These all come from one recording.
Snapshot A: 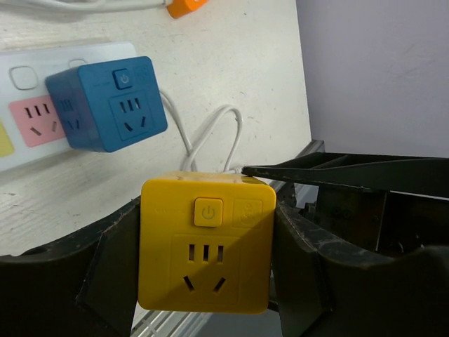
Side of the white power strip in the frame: left.
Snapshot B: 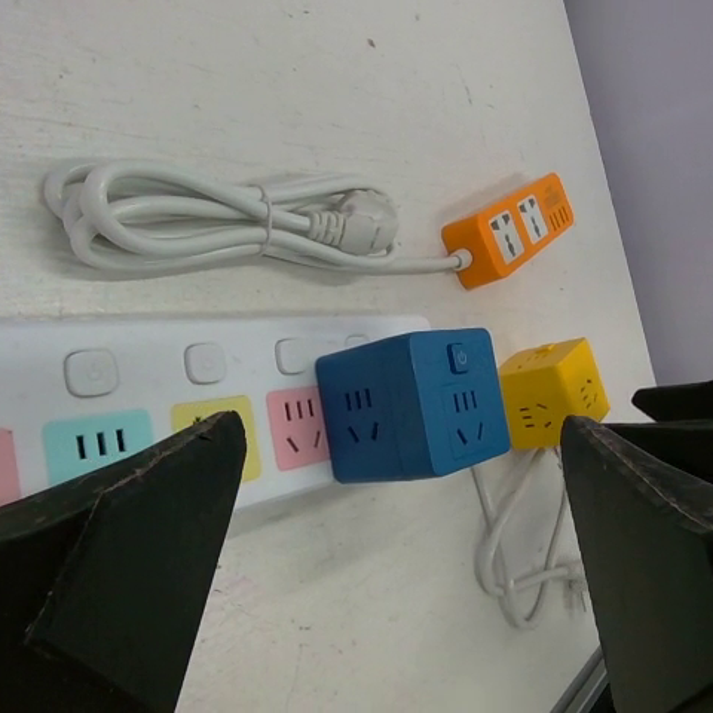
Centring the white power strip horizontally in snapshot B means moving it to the right.
